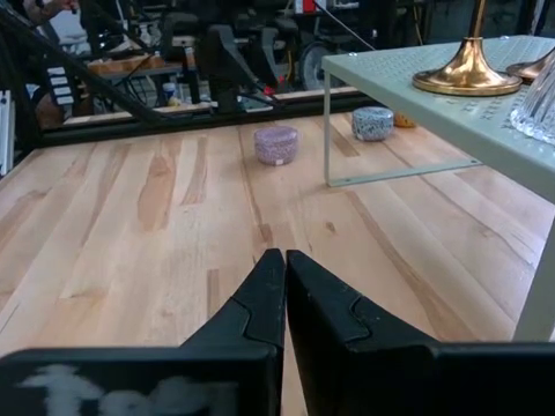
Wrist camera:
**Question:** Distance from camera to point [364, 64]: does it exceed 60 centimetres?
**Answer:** Nope

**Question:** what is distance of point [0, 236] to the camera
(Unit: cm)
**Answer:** Maybe 40.4 centimetres.

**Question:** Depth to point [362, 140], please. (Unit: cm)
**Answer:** Depth: 58.2 centimetres.

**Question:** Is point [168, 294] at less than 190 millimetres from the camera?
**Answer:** Nope

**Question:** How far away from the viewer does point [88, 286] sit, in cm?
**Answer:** Looks like 32.7 centimetres.

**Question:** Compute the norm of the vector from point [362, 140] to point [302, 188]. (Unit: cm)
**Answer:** It comes to 17.5 centimetres.

